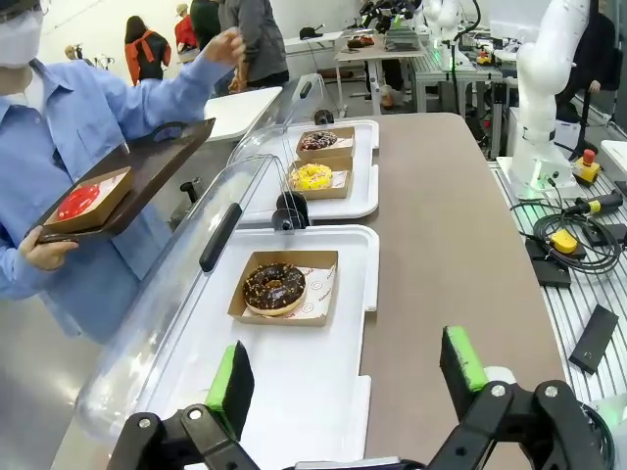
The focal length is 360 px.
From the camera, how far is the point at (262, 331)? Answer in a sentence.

The point at (262, 331) sits about 0.479 m away.

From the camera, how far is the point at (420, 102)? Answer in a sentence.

The point at (420, 102) sits about 2.249 m away.

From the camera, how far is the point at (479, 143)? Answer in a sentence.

The point at (479, 143) sits about 2.337 m away.

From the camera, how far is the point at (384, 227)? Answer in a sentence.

The point at (384, 227) sits about 0.622 m away.

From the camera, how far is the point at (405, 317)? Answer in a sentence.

The point at (405, 317) sits about 0.466 m away.

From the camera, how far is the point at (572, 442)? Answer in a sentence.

The point at (572, 442) sits about 0.063 m away.

